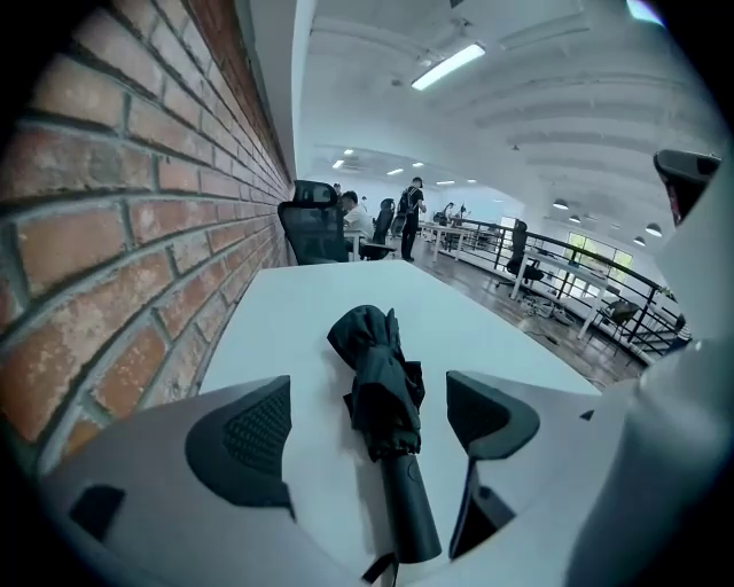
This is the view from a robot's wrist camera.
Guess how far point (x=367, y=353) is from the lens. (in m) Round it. 0.19 m
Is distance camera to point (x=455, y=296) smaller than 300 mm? No
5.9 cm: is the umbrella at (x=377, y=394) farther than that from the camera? Yes
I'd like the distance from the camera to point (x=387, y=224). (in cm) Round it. 221 cm
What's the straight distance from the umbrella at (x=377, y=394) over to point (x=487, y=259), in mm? 3860 mm
